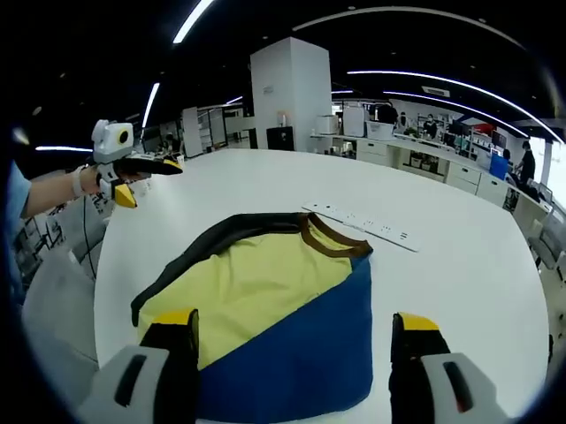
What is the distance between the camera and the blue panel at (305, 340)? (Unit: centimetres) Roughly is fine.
about 17 centimetres
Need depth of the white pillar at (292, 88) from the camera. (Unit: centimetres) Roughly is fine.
about 220 centimetres
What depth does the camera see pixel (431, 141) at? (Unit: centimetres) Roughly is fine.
about 346 centimetres
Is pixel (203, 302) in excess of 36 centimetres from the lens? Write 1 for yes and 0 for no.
0
